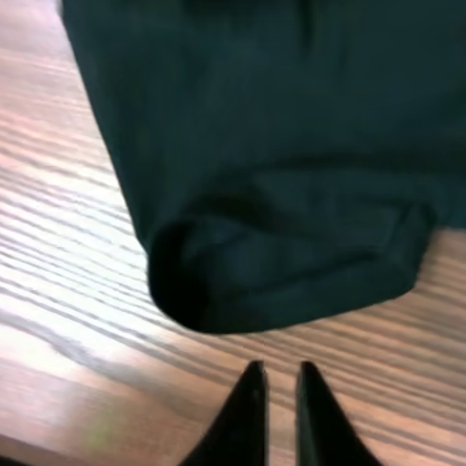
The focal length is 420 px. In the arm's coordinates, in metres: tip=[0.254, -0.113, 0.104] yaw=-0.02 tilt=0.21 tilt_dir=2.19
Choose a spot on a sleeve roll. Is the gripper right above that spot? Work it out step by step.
Sleeve roll: pixel (285, 259)
Where the gripper would land: (312, 241)
Error right in the picture: about -0.014 m
Error up in the picture: about -0.011 m
Picture right, in the arm's axes = (cos(yaw), sin(yaw)) = (cos(-0.02), sin(-0.02)) = (1.000, -0.020)
Picture up, in the arm's axes = (-sin(yaw), cos(yaw)) = (0.020, 1.000)
Move = error right * picture right + error up * picture up = -0.014 * (1.000, -0.020) + (-0.011) * (0.020, 1.000) = (-0.014, -0.011) m
Goal = tip + move = (0.254, -0.113) + (-0.014, -0.011) = (0.240, -0.124) m
Distance to move = sqrt((-0.014)^2 + (-0.011)^2) = 0.018 m
Lined up (within 0.02 m)? 0.018 < 0.02, so yes
